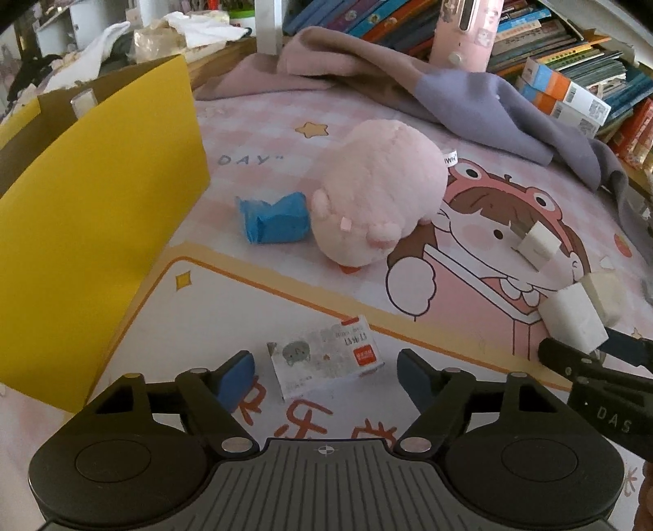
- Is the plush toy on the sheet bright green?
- No, the plush toy is pale pink.
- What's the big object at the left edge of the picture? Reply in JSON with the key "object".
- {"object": "yellow box"}
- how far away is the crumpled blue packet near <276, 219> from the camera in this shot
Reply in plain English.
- It's 19.0 cm away.
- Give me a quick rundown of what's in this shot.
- A black gripper reaches over a pink cartoon-print sheet with a plush toy, a crumpled blue item, a small printed packet and some white blocks, with a yellow box at left and books along the back.
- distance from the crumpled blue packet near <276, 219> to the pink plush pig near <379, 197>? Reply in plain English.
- It comes to 7.1 cm.
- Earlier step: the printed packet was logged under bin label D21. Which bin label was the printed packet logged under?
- It was logged under bin label D21.
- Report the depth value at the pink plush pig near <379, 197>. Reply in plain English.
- Close to 15.3 cm.
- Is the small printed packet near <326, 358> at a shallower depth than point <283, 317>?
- yes
